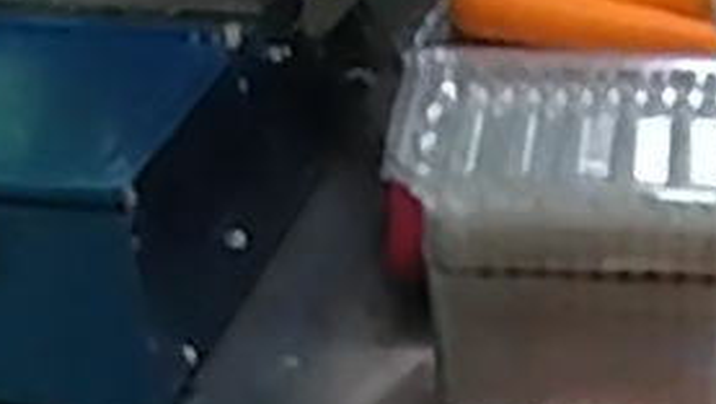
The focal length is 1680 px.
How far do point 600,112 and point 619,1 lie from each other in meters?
0.232

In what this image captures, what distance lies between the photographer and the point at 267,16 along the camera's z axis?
1095mm

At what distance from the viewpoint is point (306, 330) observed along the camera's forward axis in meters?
1.061

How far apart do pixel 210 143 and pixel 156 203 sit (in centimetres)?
9.1

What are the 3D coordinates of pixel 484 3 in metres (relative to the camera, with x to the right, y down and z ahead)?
(0.086, -0.134, 1.144)

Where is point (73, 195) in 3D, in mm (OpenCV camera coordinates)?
(-157, -4, 927)

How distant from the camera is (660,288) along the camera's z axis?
0.890 m

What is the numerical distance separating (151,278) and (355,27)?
495 millimetres

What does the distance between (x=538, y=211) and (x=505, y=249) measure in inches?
1.13

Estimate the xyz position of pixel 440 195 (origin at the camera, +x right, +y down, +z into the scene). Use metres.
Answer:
(0.043, -0.003, 0.872)

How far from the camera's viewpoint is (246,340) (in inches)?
41.69

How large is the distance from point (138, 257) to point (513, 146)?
0.704 feet

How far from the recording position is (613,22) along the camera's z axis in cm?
112.9

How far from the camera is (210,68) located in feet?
3.365

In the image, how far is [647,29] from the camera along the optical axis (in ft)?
3.690

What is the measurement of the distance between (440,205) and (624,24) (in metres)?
0.313

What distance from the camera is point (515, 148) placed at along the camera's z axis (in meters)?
0.928

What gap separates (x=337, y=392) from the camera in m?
1.003
